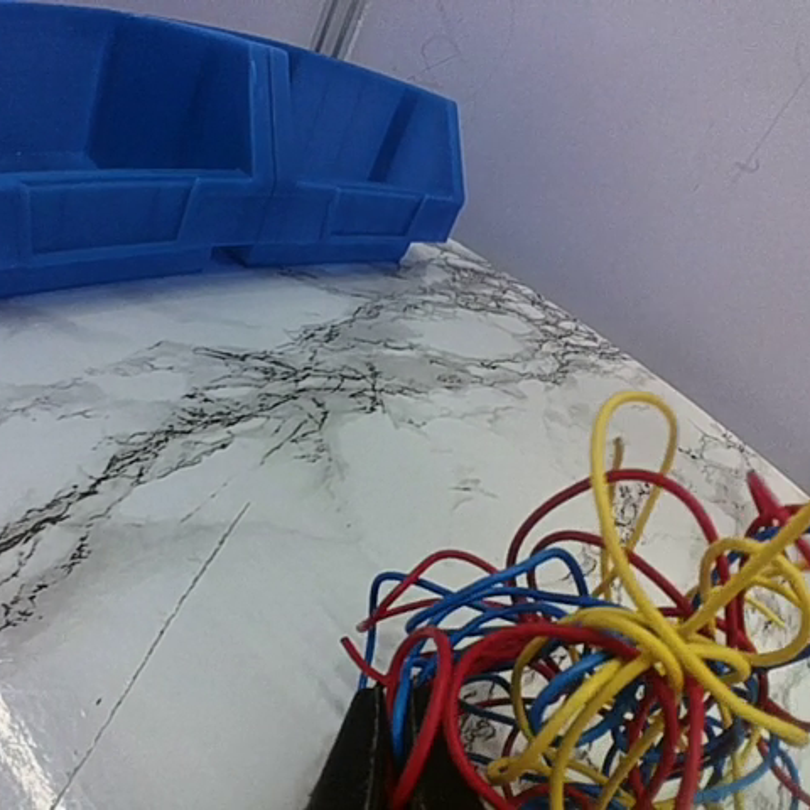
In the eye-in-hand camera, how far vertically is the marble from the gripper's approach line? Report lengths in centimeters.

0.5 centimeters up

Must the end effector translate rightward to align with the blue plastic three-compartment bin at (100, 144)?

no

Along the approach axis, how far is the blue plastic three-compartment bin at (100, 144) ahead of the jaws? Report lengths in centimeters.

31.7 centimeters

For the blue plastic three-compartment bin at (100, 144), give the up-or-down offset from the gripper's boresight in the wrist image. Report lengths in centimeters.

12.1 centimeters up

